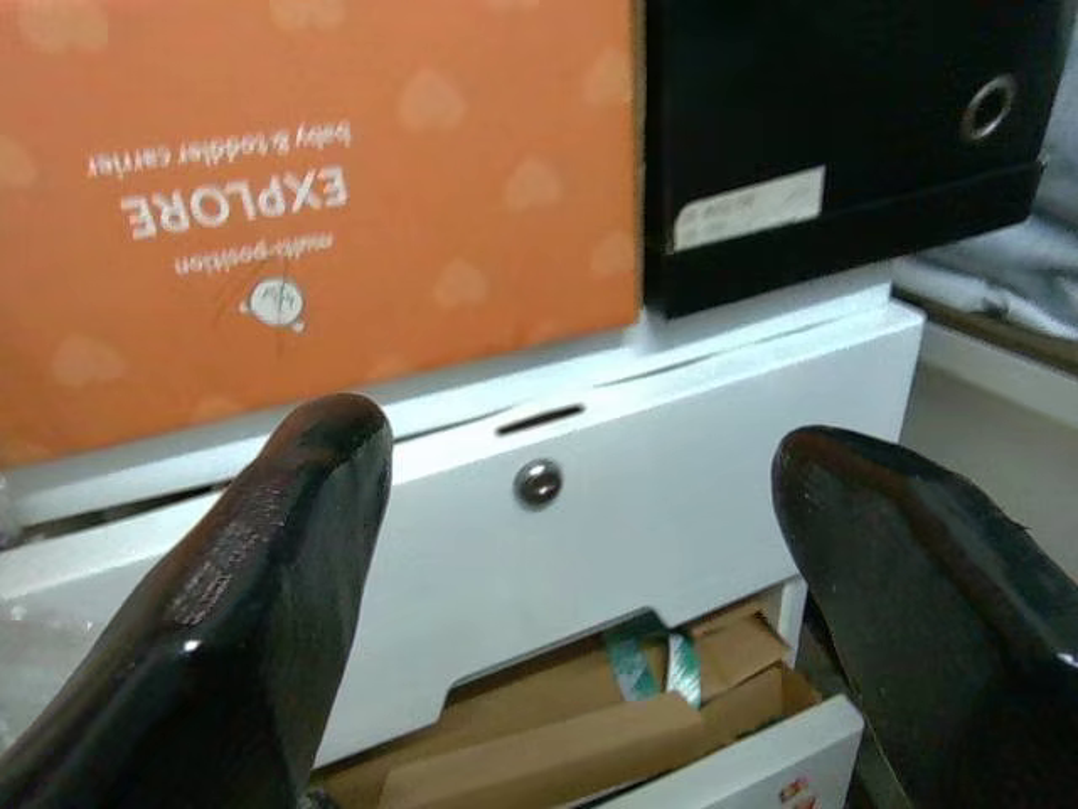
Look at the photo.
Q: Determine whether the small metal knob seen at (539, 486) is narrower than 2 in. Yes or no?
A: Yes.
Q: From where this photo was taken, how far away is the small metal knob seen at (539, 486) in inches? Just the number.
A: 12.2
